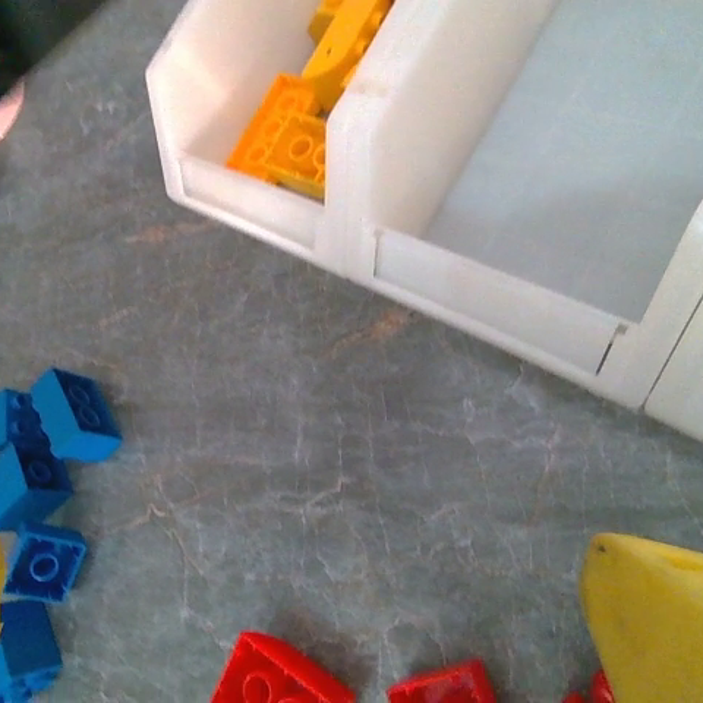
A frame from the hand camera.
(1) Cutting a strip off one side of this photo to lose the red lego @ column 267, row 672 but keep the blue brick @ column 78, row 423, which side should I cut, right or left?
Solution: right
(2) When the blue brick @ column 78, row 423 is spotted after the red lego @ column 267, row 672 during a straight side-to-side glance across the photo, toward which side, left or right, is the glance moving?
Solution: left
